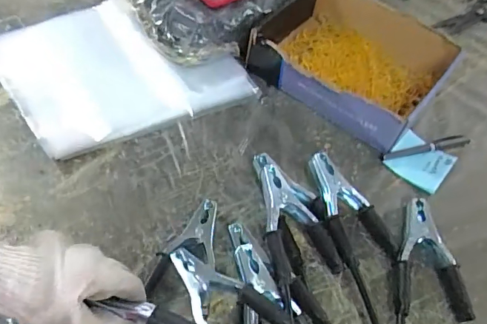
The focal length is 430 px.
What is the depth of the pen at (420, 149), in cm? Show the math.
Opposite edges: (381, 160), (468, 139)
Physical size across the view ≈ 12.2 cm
Size in pixels = √((468 - 381)² + (160 - 139)²) = 89 px
Distance = focal length · physical size / size in pixels = 430 · 12.2 / 89 = 58.9 cm
